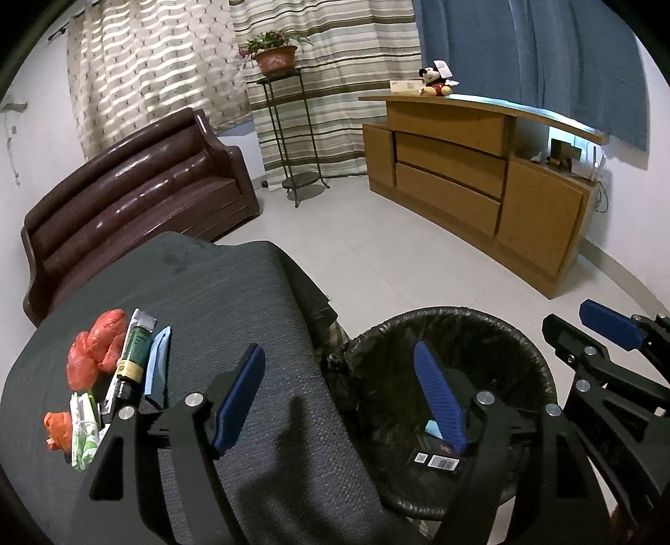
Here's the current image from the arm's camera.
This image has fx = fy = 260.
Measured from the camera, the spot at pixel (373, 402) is 274 millimetres away.
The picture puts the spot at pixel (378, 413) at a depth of 271 millimetres.
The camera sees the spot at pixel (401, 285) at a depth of 1017 millimetres.
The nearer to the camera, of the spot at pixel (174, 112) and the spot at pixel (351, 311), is the spot at pixel (351, 311).
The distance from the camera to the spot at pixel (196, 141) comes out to 1548 millimetres.
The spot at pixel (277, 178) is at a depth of 1976 millimetres.
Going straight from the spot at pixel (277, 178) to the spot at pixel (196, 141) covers 769 millimetres.
